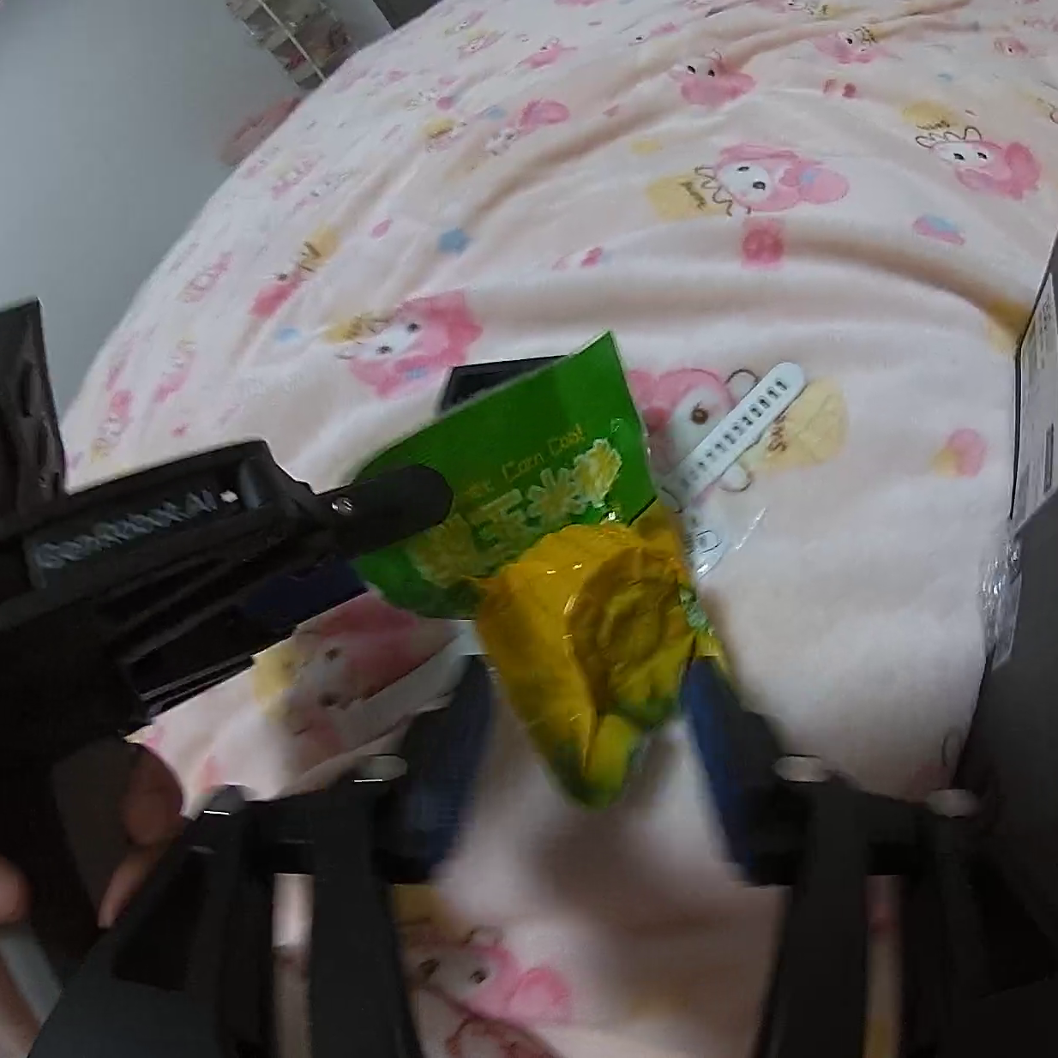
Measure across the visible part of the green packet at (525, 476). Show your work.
True size ≈ 9.7 cm
Opposite edges: (360, 573), (636, 411)
Size in the image = √((636 - 360)² + (573 - 411)²) = 320 px
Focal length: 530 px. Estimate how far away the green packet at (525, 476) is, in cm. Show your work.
Distance = focal length · true size / size in the image = 530 · 9.7 / 320 = 16.1 cm
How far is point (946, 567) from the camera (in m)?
0.14
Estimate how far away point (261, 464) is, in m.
0.08
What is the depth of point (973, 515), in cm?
14.7
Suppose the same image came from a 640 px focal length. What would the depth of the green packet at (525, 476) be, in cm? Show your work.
Distance = focal length · true size / size in the image = 640 · 9.7 / 320 = 19.4 cm
